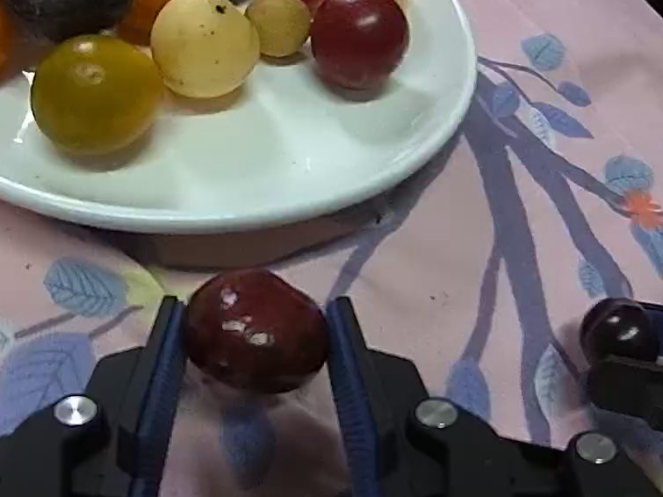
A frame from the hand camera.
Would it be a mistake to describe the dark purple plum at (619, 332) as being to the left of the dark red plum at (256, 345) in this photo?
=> Yes
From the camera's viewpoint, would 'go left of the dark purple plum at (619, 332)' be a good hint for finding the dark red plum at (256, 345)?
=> Yes
